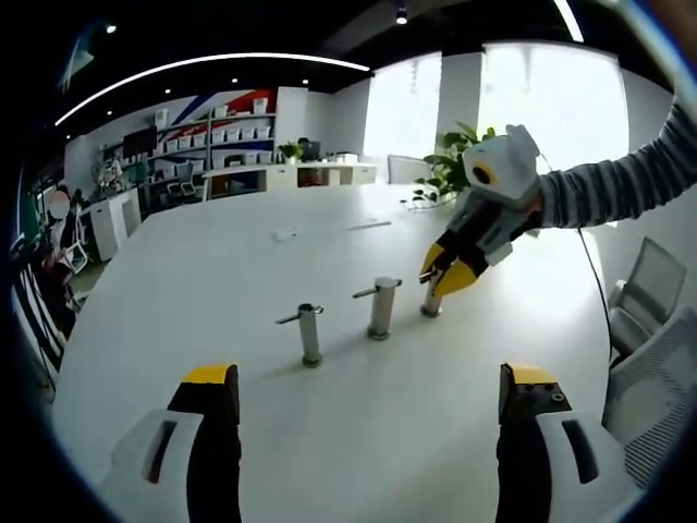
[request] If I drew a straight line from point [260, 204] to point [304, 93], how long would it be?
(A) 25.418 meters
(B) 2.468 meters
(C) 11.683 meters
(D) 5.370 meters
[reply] (D)
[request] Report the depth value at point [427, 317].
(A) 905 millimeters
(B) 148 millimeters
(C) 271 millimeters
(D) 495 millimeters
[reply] (C)
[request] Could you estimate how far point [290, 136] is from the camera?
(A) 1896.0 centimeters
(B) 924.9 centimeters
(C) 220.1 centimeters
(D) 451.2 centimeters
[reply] (D)
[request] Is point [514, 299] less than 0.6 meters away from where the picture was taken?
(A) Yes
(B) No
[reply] (A)
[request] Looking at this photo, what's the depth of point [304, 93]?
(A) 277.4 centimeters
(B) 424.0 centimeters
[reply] (B)
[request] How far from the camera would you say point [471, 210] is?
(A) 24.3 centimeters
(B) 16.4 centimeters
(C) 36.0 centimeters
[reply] (A)
